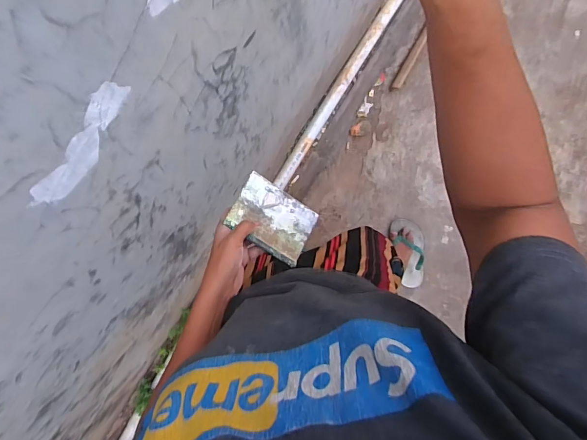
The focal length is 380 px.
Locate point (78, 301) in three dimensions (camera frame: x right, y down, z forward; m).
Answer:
(-0.303, 0.115, 0.519)

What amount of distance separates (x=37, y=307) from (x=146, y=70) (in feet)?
0.986

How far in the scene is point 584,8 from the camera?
136.1 centimetres

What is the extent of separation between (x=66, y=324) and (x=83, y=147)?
0.312 metres

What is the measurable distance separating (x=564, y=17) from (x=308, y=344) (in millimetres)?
1614

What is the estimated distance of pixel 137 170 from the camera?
1.512 ft

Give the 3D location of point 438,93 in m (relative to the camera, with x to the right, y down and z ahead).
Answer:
(0.098, -0.086, 0.267)

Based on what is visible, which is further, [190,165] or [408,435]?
[190,165]

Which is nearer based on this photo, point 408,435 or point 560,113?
point 408,435

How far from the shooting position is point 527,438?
7.56 inches

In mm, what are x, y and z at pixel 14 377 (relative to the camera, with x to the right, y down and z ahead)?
(-363, 205, 475)

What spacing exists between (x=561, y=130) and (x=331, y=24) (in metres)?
0.964

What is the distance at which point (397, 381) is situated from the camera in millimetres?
242

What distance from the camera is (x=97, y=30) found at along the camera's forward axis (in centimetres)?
27.9

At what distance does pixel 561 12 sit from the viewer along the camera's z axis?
1.378 meters

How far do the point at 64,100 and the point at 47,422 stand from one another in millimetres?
702

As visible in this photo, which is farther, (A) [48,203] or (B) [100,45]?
(A) [48,203]

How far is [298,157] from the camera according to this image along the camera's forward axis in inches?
53.06

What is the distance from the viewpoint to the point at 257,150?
0.931 meters

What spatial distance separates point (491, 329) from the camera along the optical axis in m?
0.254

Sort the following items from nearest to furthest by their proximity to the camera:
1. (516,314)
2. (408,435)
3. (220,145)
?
(408,435) → (516,314) → (220,145)

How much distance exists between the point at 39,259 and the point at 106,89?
0.192 metres

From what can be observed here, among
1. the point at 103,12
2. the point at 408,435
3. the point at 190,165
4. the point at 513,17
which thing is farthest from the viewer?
the point at 513,17
